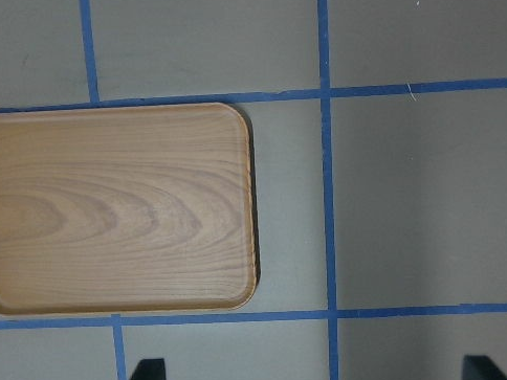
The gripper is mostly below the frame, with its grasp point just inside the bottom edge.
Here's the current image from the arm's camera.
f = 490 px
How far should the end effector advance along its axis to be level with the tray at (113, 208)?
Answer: About 37.1 centimetres
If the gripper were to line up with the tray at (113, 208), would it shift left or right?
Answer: Left
